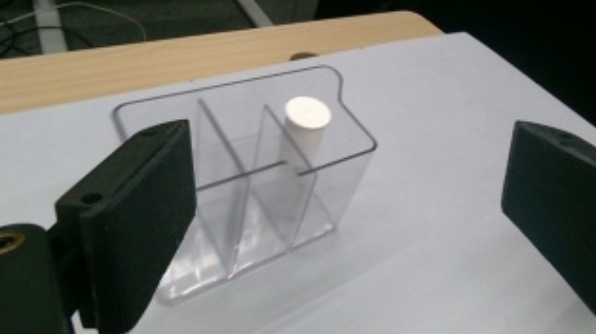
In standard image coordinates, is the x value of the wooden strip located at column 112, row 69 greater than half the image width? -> no
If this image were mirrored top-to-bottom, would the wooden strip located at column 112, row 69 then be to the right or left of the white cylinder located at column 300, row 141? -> left
